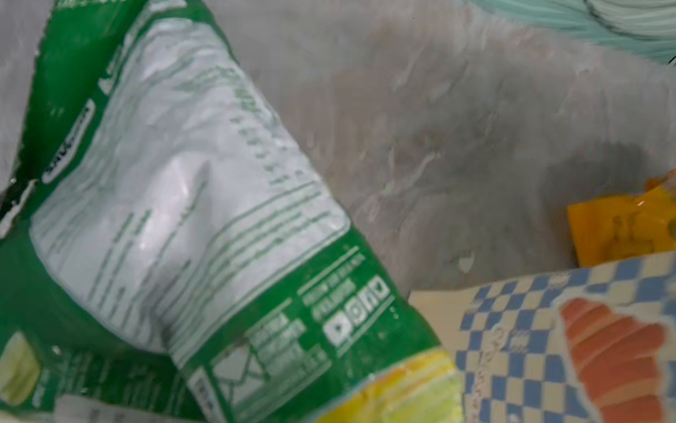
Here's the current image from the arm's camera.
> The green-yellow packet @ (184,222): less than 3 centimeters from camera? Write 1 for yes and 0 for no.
0
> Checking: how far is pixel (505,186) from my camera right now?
43.7 centimeters.
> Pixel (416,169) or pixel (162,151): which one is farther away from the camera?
Pixel (416,169).
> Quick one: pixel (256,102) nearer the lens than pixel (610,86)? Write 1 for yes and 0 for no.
1
